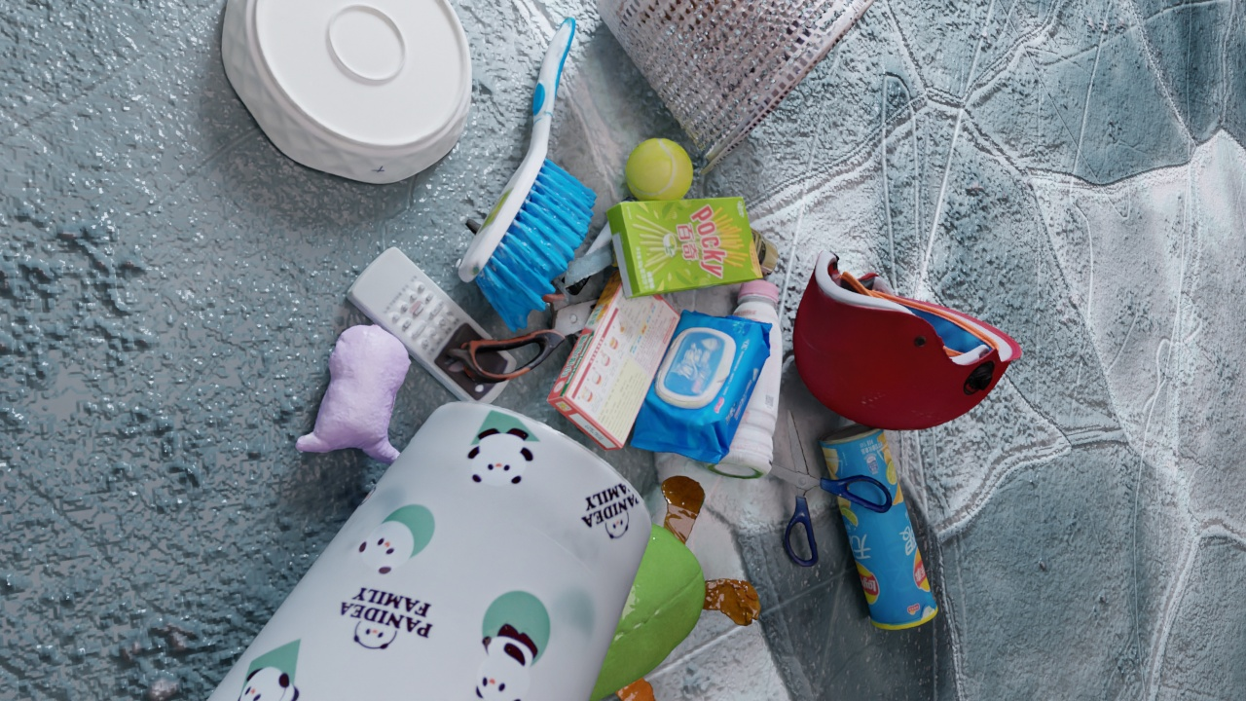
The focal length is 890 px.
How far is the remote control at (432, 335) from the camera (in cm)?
73.9
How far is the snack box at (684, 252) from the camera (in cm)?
84.2
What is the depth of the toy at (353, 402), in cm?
69.2
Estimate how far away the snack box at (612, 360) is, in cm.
80.4
